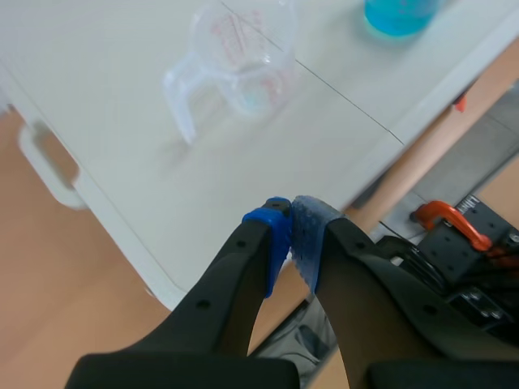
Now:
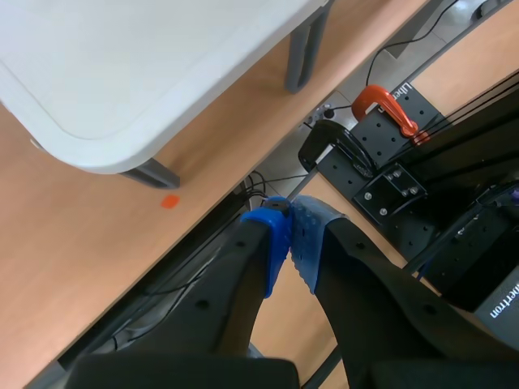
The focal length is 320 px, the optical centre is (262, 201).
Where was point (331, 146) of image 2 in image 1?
[399, 259]
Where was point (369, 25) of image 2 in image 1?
[427, 140]
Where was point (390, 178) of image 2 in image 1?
[468, 298]
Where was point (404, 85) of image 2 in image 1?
[469, 199]
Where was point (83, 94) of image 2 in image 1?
[191, 249]
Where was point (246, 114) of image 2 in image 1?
hidden
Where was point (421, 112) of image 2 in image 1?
[491, 225]
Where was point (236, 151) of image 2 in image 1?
hidden
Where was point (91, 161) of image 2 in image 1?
hidden
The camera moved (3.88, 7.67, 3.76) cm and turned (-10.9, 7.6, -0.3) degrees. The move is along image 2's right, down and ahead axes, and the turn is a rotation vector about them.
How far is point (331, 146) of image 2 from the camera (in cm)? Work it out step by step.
Same point in image 1: (399, 259)
Lens distortion: small
Corrected for the turn = (399, 259) rotated by (10.9, -7.6, 0.3) degrees = (349, 197)
Parallax in y = 197 − 146 = 51 px
Pixels from centre = 197 − 201 = -4 px
Depth = (focal length × move down − pixels from centre × move ahead) ÷ parallax = (320 × 7.67 − (-4) × 3.76) ÷ 51 = (2454.4 − (-15.04)) ÷ 51 = 2469.44 ÷ 51 = 48.4 cm
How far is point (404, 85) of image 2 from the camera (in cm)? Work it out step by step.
Same point in image 1: (469, 199)
Lens distortion: small
Corrected for the turn = (469, 199) rotated by (10.9, -7.6, 0.3) degrees = (416, 141)
Parallax in y = 141 − 85 = 56 px
Pixels from centre = 141 − 201 = -60 px
Depth = (focal length × move down − pixels from centre × move ahead) ÷ parallax = (320 × 7.67 − (-60) × 3.76) ÷ 56 = (2454.4 − (-225.6)) ÷ 56 = 2680 ÷ 56 = 47.9 cm
